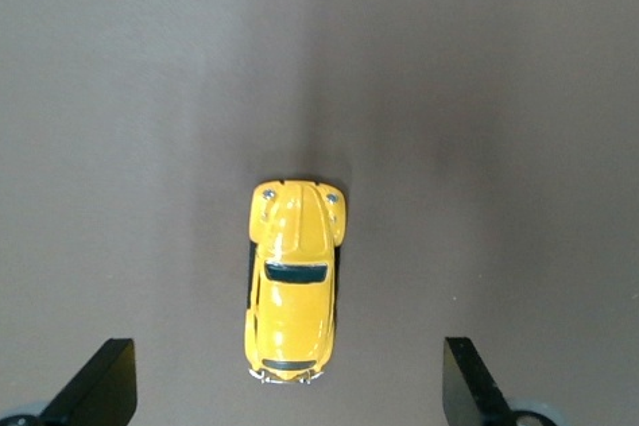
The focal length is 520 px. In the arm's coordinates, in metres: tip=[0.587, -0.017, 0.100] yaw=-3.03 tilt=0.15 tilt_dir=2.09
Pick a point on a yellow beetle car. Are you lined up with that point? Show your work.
Yellow beetle car: pixel (297, 231)
Going straight down, the gripper lands at: (291, 244)
Offset right in the picture ≈ 0.003 m
Offset up in the picture ≈ 0.006 m
Picture right, in the arm's axes = (cos(yaw), sin(yaw)) = (cos(-3.03), sin(-3.03)) = (-0.994, -0.111)
Picture up, in the arm's axes = (-sin(yaw), cos(yaw)) = (0.111, -0.994)
Move = offset right × picture right + offset up × picture up = 0.003 × (-0.994, -0.111) + 0.006 × (0.111, -0.994) = (-0.002, -0.006) m
New position = tip + move = (0.587, -0.017) + (-0.002, -0.006) = (0.585, -0.023) m
Distance to move = √((-0.002)² + (-0.006)²) = 0.006 m
Lined up (within 0.02 m)? 0.006 < 0.02, so yes
